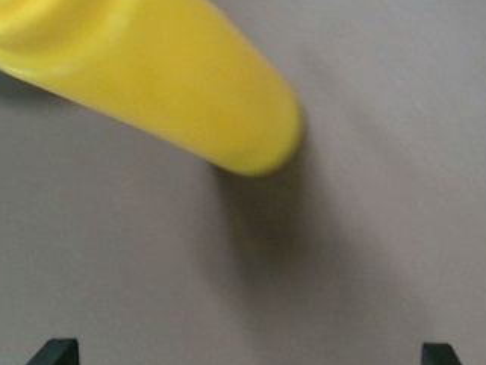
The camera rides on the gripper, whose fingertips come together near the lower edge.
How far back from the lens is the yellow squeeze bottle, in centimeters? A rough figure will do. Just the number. 13
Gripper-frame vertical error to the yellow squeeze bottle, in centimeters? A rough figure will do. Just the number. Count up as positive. +9
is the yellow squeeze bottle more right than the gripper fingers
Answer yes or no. no
